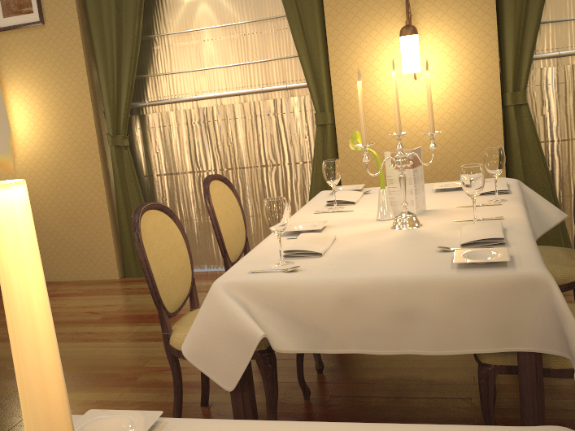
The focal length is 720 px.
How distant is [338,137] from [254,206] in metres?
0.87

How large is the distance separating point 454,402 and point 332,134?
2.47 m

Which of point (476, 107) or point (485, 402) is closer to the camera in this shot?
point (485, 402)

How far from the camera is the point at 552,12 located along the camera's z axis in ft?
15.5

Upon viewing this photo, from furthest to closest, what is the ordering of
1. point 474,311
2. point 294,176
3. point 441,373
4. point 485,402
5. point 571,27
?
1. point 294,176
2. point 571,27
3. point 441,373
4. point 485,402
5. point 474,311

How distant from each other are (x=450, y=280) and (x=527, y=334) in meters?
0.27

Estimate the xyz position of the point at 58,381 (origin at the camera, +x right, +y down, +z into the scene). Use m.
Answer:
(-0.09, 0.07, 0.29)

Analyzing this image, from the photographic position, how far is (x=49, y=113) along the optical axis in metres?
5.50

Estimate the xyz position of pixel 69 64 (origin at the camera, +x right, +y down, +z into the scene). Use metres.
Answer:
(-1.65, -1.14, 5.38)

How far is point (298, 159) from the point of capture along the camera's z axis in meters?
5.28

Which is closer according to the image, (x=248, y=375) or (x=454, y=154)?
(x=248, y=375)

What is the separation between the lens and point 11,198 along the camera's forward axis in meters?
0.27

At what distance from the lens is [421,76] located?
4.78 meters

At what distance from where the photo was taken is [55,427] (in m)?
0.29

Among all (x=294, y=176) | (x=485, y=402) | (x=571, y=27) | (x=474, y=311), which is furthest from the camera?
(x=294, y=176)

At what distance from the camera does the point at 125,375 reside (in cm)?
364

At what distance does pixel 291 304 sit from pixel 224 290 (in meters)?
0.22

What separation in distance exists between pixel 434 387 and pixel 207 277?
2.58 meters

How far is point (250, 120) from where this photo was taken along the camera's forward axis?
5.32 metres

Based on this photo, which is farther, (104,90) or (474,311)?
(104,90)

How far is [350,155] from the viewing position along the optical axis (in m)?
5.00

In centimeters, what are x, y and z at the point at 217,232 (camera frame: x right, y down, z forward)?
(-33, 8, 343)

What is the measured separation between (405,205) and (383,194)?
20cm
